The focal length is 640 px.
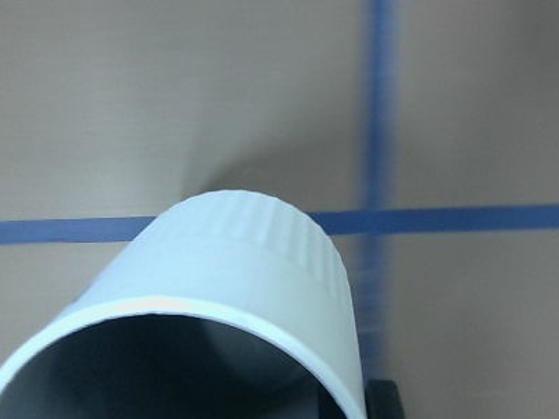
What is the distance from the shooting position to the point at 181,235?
0.503 feet

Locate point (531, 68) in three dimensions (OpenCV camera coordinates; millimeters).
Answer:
(92, -52, 231)

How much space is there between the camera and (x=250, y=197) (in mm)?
183

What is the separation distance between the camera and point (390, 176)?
0.245 meters

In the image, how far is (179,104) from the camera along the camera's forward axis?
24.7cm

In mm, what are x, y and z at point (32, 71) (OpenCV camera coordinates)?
(-95, -53, 250)

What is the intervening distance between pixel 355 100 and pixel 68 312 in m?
0.145

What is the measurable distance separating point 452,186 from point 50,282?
16.6cm

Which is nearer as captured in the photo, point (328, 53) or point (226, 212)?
point (226, 212)

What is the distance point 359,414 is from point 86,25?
18.2 cm

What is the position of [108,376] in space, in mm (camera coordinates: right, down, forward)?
(-49, 48, 189)

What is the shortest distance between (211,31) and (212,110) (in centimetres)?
2.9

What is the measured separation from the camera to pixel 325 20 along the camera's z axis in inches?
9.22

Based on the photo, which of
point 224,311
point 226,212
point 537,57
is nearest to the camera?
point 224,311

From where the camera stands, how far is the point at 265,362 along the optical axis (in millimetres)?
226

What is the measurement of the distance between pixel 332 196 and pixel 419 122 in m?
0.043

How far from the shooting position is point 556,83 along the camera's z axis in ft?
0.758

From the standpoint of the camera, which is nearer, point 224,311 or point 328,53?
point 224,311

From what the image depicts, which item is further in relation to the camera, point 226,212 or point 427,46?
point 427,46

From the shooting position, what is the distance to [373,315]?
0.847ft

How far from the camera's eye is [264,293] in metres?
0.130

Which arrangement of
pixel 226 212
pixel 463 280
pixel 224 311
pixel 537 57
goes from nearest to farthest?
pixel 224 311, pixel 226 212, pixel 537 57, pixel 463 280

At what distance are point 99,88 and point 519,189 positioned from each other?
165 mm
